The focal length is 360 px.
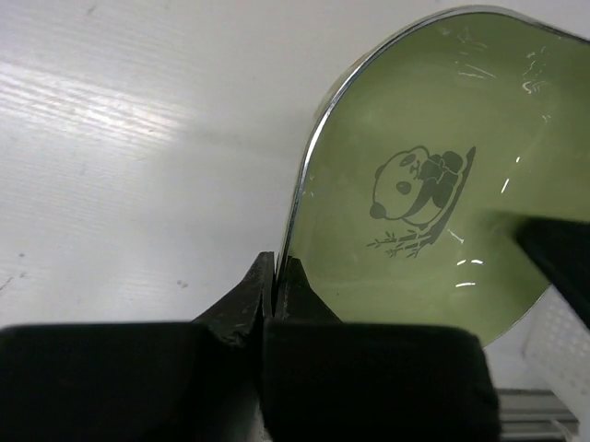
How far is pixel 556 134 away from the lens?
0.162m

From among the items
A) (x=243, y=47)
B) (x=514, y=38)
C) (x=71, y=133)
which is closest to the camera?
(x=514, y=38)

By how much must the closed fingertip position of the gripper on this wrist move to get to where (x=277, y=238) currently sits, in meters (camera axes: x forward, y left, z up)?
(0.173, 0.010, 0.005)

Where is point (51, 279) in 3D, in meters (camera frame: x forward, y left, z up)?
(0.273, 0.186, -0.042)

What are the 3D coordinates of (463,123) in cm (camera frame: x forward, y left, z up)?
(15.6, -7.3, 4.4)

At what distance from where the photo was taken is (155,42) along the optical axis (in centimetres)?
26.3

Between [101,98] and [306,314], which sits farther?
[101,98]

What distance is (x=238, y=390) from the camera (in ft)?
0.187

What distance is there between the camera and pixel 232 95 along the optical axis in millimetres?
287

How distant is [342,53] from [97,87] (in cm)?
19.5

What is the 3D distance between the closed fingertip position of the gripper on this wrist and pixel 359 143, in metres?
0.060

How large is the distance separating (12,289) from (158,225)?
0.114m

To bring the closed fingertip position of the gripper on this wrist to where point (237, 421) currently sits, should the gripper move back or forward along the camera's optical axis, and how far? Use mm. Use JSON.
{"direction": "back", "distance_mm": 86}

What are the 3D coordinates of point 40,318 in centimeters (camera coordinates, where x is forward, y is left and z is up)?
(27.6, 19.6, -7.2)

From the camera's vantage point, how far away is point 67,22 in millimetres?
245

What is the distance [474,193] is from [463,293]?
0.170ft

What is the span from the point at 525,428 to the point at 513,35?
53.8cm

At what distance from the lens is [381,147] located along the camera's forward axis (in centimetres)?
15.3

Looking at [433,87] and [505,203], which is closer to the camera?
[433,87]

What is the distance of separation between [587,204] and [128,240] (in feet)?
0.962

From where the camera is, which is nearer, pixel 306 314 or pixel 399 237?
pixel 306 314

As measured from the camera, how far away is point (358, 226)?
0.165m

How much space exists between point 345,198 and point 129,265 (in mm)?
206

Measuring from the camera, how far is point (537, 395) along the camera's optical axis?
480 mm

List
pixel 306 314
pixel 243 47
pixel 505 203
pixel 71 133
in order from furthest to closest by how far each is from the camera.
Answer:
1. pixel 243 47
2. pixel 71 133
3. pixel 505 203
4. pixel 306 314

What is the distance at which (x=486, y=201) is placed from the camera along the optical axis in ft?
0.569

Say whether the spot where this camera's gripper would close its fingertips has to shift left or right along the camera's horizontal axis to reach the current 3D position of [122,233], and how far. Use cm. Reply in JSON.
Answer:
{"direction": "left", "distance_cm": 12.9}
